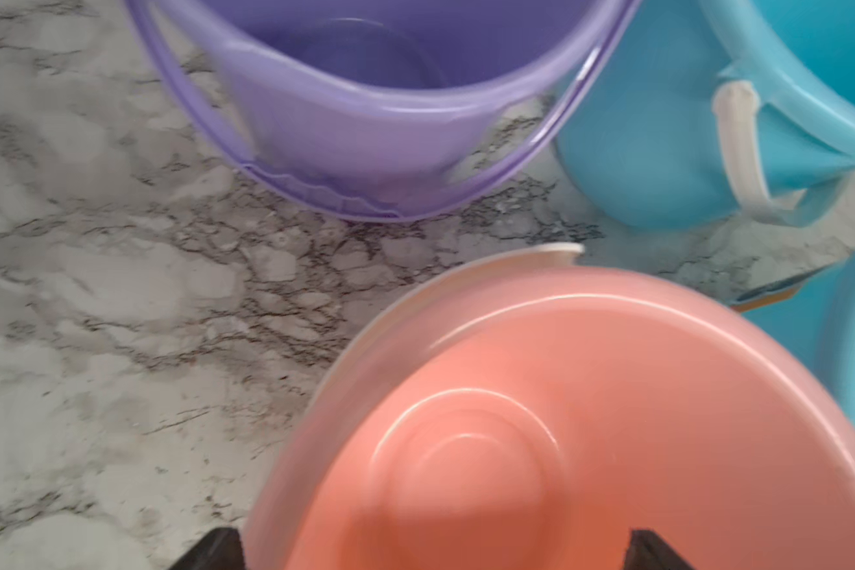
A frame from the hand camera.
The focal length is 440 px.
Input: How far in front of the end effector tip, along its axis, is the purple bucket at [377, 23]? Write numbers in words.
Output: thirty-two centimetres
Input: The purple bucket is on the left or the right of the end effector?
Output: left
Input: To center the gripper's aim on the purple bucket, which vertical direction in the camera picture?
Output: up
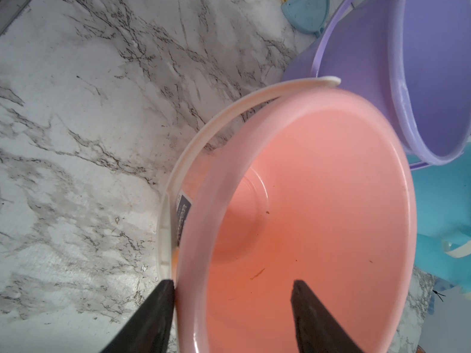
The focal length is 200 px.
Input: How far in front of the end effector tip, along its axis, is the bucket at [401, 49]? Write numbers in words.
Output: thirteen centimetres
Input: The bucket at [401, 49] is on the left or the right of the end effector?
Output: right
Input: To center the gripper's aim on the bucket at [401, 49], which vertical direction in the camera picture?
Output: up
